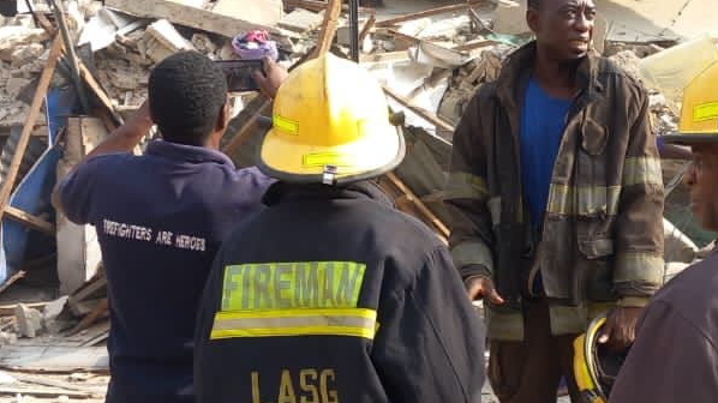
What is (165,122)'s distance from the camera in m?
2.86

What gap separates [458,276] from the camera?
7.86 ft

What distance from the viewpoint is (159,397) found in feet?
9.37

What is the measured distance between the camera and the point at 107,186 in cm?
292

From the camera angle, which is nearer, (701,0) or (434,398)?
(434,398)

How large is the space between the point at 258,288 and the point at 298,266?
0.30ft

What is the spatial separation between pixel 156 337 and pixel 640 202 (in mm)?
1396

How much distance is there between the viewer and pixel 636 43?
10.8 m

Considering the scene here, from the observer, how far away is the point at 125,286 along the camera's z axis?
9.50ft

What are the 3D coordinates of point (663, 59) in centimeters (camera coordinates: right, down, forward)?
(241, -113, 878)

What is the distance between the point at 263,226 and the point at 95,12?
8647 millimetres

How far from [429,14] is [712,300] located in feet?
33.7

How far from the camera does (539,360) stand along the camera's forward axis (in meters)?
3.32

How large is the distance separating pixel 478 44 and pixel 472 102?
6270mm

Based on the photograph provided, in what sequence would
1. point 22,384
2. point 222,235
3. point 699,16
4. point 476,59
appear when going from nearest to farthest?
point 222,235, point 22,384, point 476,59, point 699,16

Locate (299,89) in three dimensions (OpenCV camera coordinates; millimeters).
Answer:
(-124, -238, 2410)

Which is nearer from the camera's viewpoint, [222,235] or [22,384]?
[222,235]

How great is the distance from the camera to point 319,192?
2.39 metres

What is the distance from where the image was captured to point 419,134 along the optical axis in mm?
7516

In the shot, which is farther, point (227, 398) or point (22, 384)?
point (22, 384)

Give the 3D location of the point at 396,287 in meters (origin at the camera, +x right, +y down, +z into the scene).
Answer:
(0.08, 0.17, 2.27)

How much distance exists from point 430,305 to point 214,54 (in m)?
7.95

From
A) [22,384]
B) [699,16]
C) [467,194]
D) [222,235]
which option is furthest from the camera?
[699,16]
